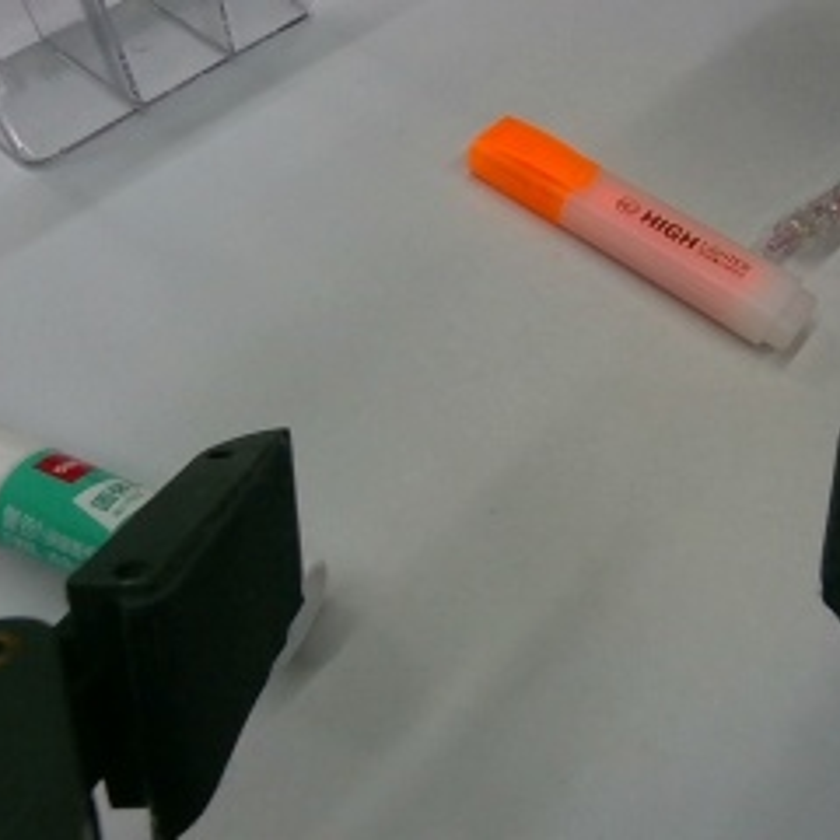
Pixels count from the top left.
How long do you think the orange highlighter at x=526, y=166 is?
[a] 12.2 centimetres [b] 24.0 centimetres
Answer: a
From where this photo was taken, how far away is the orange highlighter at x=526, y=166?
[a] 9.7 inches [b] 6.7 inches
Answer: a
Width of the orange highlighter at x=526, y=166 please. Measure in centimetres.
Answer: 2.3 centimetres
